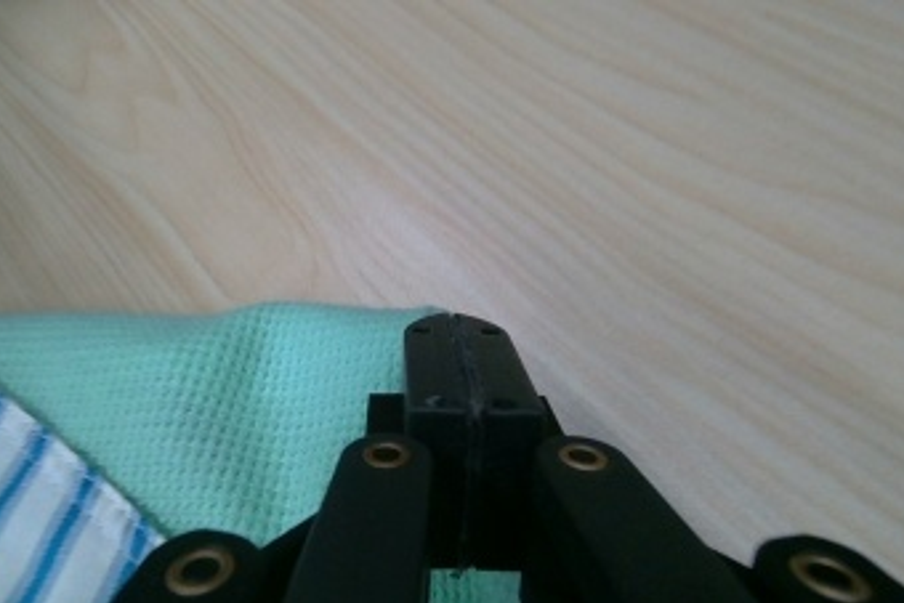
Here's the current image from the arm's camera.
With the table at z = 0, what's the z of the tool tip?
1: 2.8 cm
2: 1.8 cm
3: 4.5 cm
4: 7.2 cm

1: 2.8 cm

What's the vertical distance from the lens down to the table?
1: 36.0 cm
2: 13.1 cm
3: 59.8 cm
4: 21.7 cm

2: 13.1 cm

